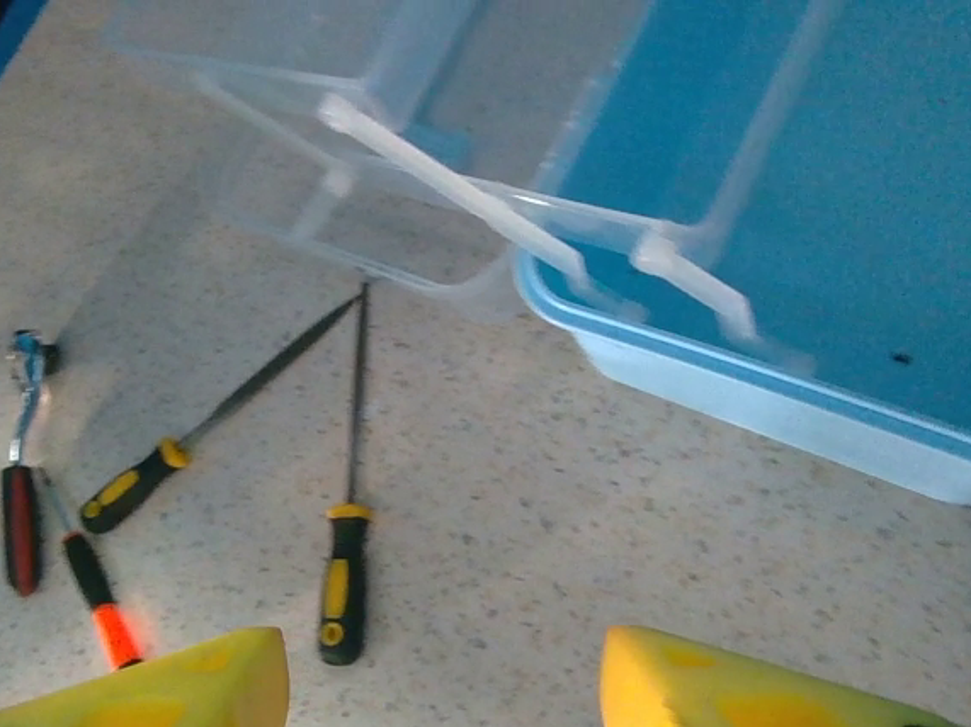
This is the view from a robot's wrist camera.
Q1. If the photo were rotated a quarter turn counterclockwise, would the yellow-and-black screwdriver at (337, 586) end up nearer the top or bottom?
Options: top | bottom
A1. bottom

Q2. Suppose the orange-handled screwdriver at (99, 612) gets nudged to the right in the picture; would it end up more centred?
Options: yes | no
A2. yes

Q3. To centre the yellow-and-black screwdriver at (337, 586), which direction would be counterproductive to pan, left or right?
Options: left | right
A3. right

